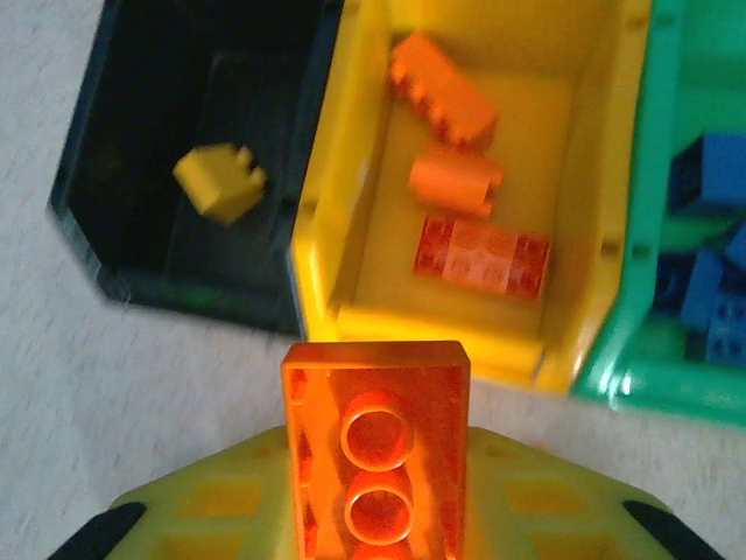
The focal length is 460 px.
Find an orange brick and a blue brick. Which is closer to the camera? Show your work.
Orange brick: pixel (377, 411), depth ≈ 7.3 cm
Blue brick: pixel (708, 172), depth ≈ 19.9 cm
Comparison: 7.3 < 19.9
Closer: orange brick
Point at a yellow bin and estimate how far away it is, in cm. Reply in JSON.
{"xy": [557, 63], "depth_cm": 23.5}
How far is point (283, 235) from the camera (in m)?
0.183
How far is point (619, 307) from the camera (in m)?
0.159
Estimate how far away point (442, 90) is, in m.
0.227
